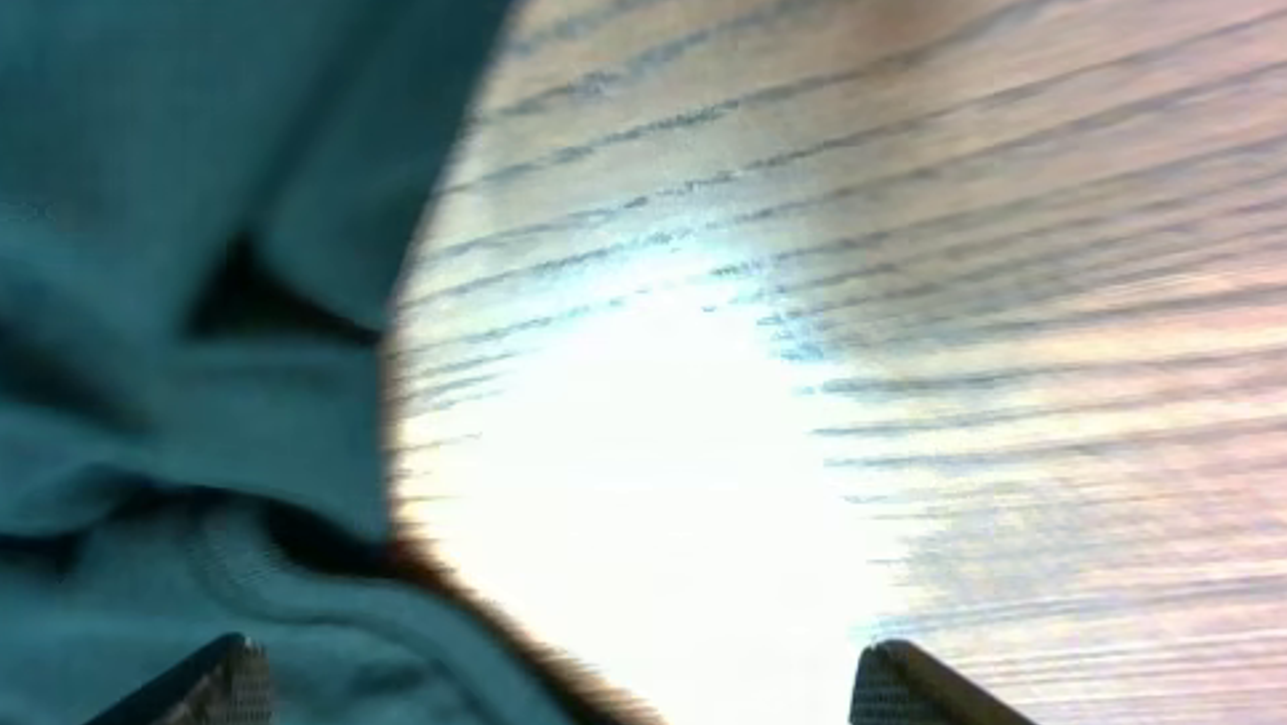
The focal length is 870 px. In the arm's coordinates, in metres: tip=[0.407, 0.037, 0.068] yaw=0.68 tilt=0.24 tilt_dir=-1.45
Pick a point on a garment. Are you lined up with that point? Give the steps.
Garment: pixel (91, 102)
Where the gripper would land: (615, 324)
Offset right in the picture: about -0.087 m
Offset up in the picture: about 0.037 m
Picture right, in the arm's axes = (cos(yaw), sin(yaw)) = (cos(0.68), sin(0.68)) = (0.778, 0.629)
Picture up, in the arm's axes = (-sin(yaw), cos(yaw)) = (-0.629, 0.778)
Move = offset right * picture right + offset up * picture up = -0.087 * (0.778, 0.629) + 0.037 * (-0.629, 0.778) = (-0.091, -0.026) m
Goal = tip + move = (0.407, 0.037) + (-0.091, -0.026) = (0.316, 0.011) m
Length of the move = sqrt((-0.091)^2 + (-0.026)^2) = 0.095 m
Lined up (within 0.02 m)? 0.095 >= 0.02, so no
